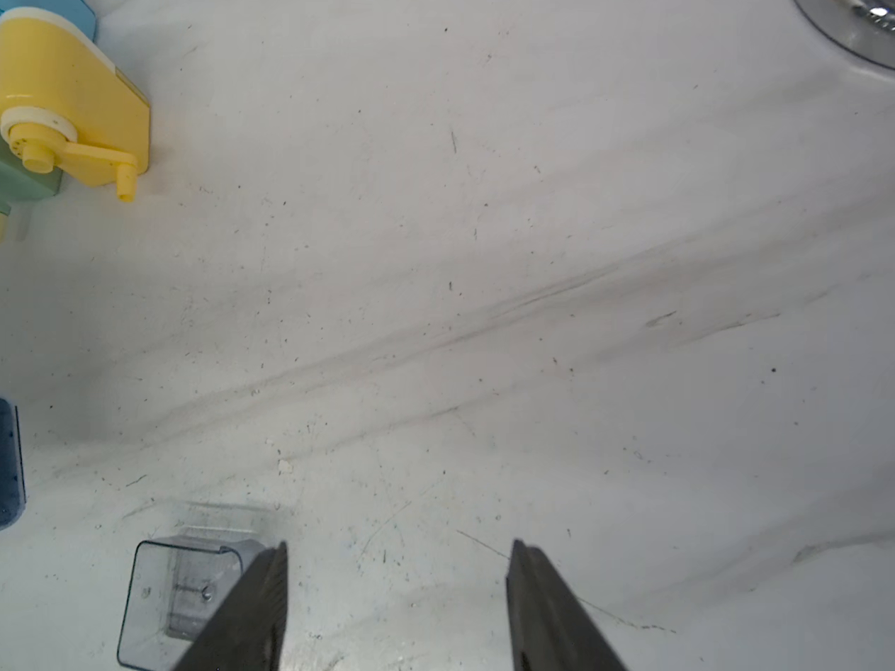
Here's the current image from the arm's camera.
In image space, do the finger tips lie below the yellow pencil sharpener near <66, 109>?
Yes.
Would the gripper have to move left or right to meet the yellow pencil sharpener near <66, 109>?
Left, no doubt.
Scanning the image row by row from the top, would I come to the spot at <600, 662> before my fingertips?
No.
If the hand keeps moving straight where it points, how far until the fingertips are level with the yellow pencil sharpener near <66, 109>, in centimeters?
Close to 22.2 centimeters.
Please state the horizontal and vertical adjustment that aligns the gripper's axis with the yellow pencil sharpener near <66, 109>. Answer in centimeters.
Shift 19.0 centimeters left and 5.9 centimeters up.
